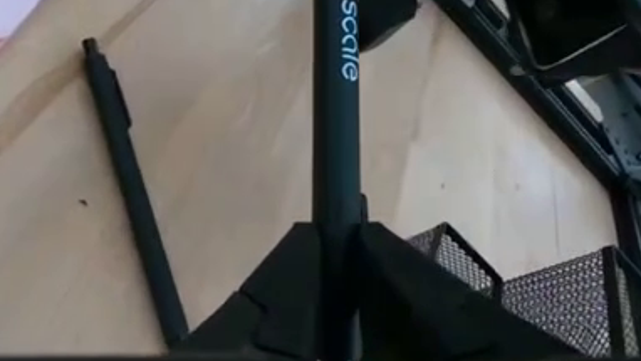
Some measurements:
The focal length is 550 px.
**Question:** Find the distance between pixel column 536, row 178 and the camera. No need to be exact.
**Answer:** 51 centimeters.

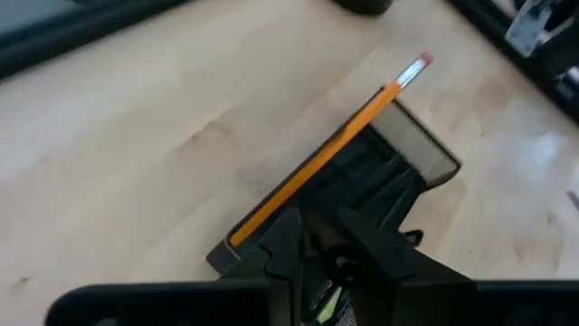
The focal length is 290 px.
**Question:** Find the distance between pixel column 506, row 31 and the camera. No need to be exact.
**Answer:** 46 centimeters.

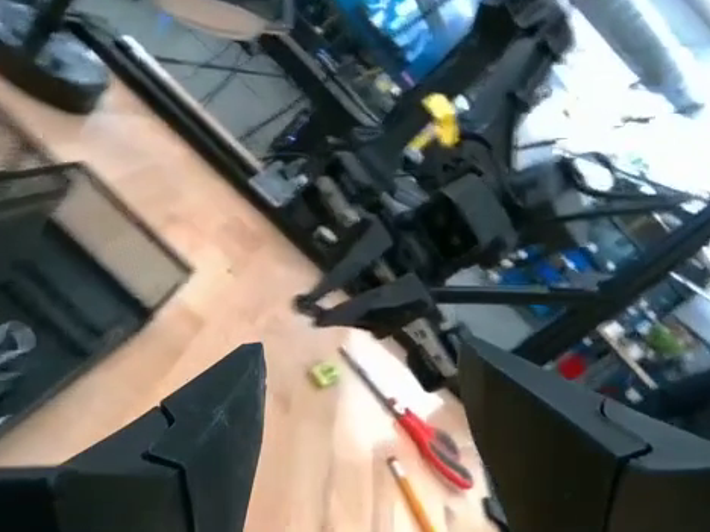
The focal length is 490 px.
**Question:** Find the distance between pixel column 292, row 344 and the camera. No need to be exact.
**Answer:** 45 centimeters.

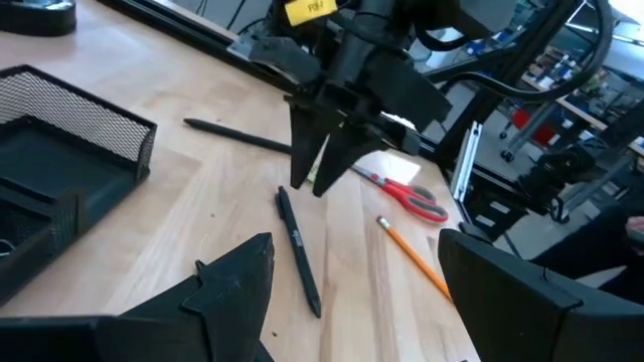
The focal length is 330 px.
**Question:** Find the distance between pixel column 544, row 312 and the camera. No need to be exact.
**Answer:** 6 centimeters.

